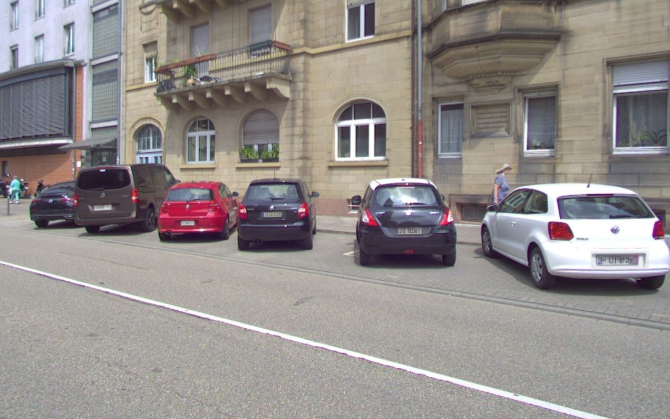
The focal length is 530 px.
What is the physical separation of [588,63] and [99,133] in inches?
889

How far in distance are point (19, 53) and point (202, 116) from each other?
748 inches

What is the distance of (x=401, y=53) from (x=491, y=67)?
2.96 meters

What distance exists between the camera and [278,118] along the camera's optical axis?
1783 cm

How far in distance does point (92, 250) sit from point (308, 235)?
5.09 metres

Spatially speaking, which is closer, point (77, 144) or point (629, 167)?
point (629, 167)

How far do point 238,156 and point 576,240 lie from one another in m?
13.6

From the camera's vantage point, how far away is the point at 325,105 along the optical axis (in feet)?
56.3

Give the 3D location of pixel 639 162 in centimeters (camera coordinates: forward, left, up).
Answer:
(1238, -665, 103)

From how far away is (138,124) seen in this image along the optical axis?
2322cm

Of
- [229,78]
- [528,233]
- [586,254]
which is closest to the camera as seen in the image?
[586,254]

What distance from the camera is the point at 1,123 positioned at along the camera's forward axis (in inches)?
1174

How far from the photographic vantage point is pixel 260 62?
18.1 m

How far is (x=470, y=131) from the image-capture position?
14.5 metres

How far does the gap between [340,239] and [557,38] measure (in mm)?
7069

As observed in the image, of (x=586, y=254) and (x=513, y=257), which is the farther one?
(x=513, y=257)

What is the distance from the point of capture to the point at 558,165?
43.7ft

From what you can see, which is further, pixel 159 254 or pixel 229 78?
pixel 229 78

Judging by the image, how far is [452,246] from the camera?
9.22 m

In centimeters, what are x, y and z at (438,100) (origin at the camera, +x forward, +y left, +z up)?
(1509, -291, 302)

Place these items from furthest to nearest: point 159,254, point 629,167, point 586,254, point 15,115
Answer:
point 15,115
point 629,167
point 159,254
point 586,254

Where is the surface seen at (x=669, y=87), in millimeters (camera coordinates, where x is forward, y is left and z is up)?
(12374, -7354, 2640)

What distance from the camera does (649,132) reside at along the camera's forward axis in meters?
12.8
